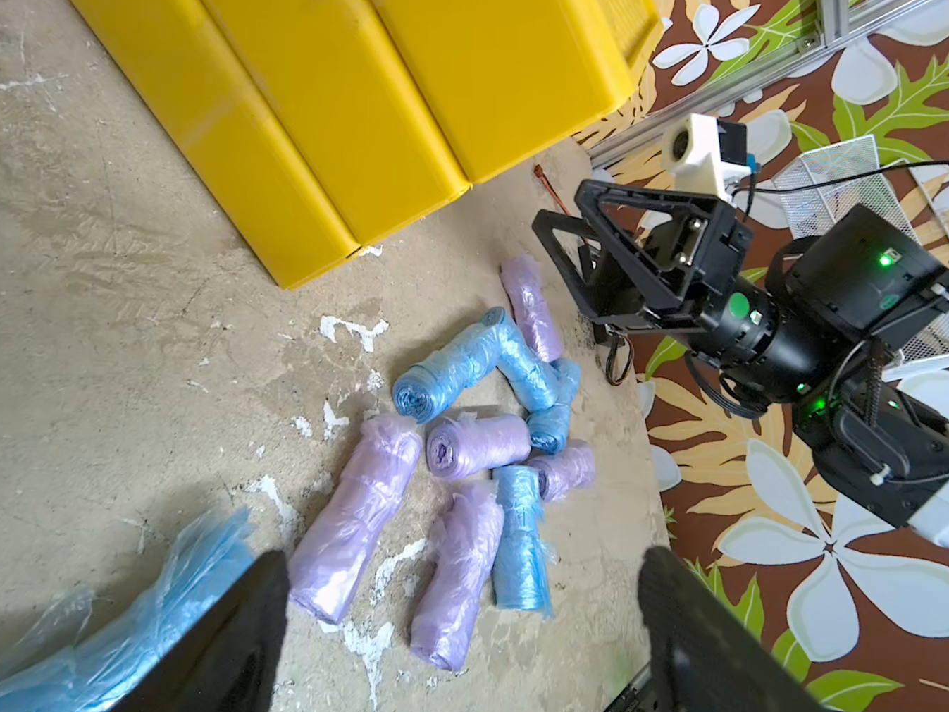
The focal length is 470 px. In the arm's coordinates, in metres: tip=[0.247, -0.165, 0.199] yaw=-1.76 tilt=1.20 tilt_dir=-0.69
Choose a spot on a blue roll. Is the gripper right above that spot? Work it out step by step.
Blue roll: at (108, 631)
Going straight down, the gripper lands at: (123, 579)
Error right in the picture ≈ -0.009 m
Error up in the picture ≈ -0.016 m
Picture right, in the arm's axes = (cos(yaw), sin(yaw)) = (cos(-1.76), sin(-1.76)) = (-0.188, -0.982)
Picture up, in the arm's axes = (-sin(yaw), cos(yaw)) = (0.982, -0.188)
Move = error right × picture right + error up × picture up = -0.009 × (-0.188, -0.982) + (-0.016) × (0.982, -0.188) = (-0.014, 0.012) m
Target = tip + move = (0.247, -0.165) + (-0.014, 0.012) = (0.233, -0.153) m
Distance to move = √((-0.014)² + 0.012²) = 0.018 m
Lined up (within 0.02 m)? 0.018 < 0.02, so yes
